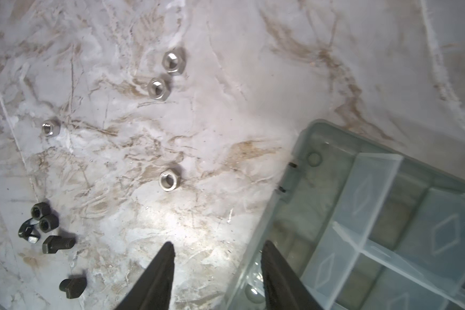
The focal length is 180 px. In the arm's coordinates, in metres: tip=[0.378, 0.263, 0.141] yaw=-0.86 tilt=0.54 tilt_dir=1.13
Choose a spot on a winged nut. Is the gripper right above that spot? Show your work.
Winged nut: pixel (28, 232)
Where the gripper would land: (240, 197)
Offset right in the picture ≈ -0.317 m
Offset up in the picture ≈ -0.061 m
Picture right, in the arm's axes = (cos(yaw), sin(yaw)) = (cos(-0.86), sin(-0.86)) = (0.652, -0.758)
Picture up, in the arm's axes = (-sin(yaw), cos(yaw)) = (0.758, 0.652)
Move = offset right × picture right + offset up × picture up = -0.317 × (0.652, -0.758) + (-0.061) × (0.758, 0.652) = (-0.253, 0.201) m
Goal = tip + move = (0.378, 0.263) + (-0.253, 0.201) = (0.125, 0.464) m
Length of the move = √((-0.253)² + 0.201²) = 0.323 m
Lined up (within 0.02 m)? 0.323 ≥ 0.02, so no
